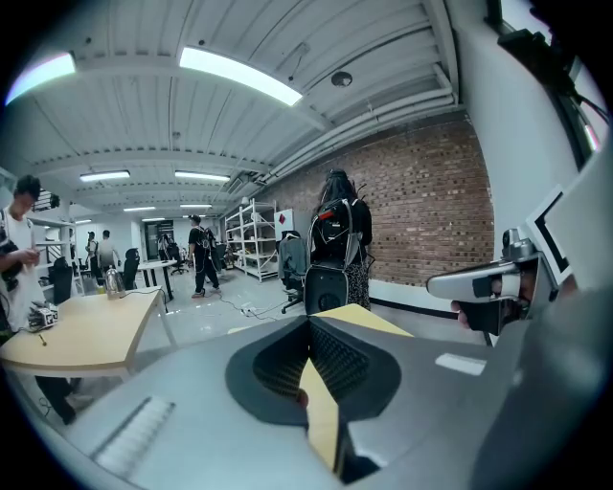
closer to camera: pixel (213, 172) or pixel (192, 275)?
[A] pixel (213, 172)
[B] pixel (192, 275)

A

closer to camera: pixel (306, 267) or pixel (306, 194)?
[A] pixel (306, 194)
[B] pixel (306, 267)

B

closer to camera: pixel (234, 282) or pixel (413, 329)?
[A] pixel (234, 282)
[B] pixel (413, 329)

B

What's the range from the camera to pixel (277, 285)?
[A] 144 centimeters
[B] 304 centimeters

B

how far away is pixel (413, 329) from pixel (234, 282)
[A] 709 centimeters
[B] 362 centimeters

B

